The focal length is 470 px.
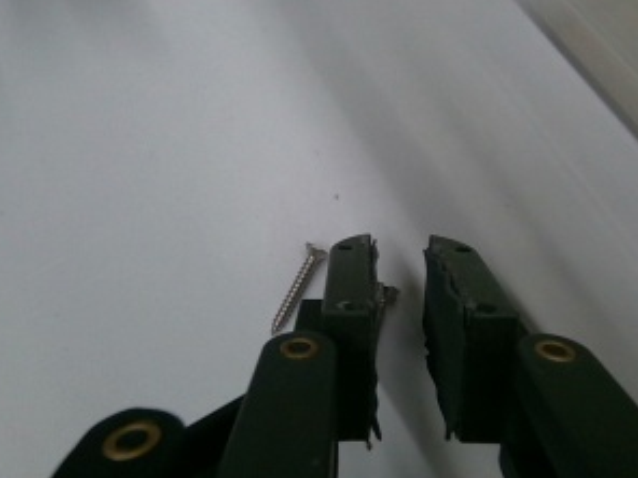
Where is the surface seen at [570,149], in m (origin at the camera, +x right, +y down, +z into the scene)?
(0.069, -0.025, 0.123)

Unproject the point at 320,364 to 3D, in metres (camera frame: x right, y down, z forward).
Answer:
(0.000, 0.017, 0.064)

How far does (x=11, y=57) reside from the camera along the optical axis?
0.163 m

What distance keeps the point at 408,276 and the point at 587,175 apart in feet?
0.183

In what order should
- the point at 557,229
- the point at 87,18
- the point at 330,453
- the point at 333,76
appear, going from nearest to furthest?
the point at 330,453 → the point at 557,229 → the point at 333,76 → the point at 87,18

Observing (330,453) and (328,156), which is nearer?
(330,453)

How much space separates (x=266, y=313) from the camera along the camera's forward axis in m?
0.121

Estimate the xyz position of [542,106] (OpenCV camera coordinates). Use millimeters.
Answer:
(64, -38, 129)

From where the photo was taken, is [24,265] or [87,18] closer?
[24,265]

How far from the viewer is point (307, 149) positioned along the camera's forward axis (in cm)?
13.5

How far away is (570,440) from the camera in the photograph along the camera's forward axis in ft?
0.159

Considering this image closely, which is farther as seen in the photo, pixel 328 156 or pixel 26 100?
pixel 26 100

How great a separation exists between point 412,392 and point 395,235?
0.130 feet

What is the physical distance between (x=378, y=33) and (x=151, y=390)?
12.1 centimetres

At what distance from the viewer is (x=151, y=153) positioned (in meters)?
0.142

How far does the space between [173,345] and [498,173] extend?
0.097 m

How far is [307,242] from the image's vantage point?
0.125 m

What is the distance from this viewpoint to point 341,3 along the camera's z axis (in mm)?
152

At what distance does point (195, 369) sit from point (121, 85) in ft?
0.307

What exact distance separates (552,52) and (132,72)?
130mm

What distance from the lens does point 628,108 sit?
0.125m

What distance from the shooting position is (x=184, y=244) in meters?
0.131

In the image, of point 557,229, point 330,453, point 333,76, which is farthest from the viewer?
point 333,76
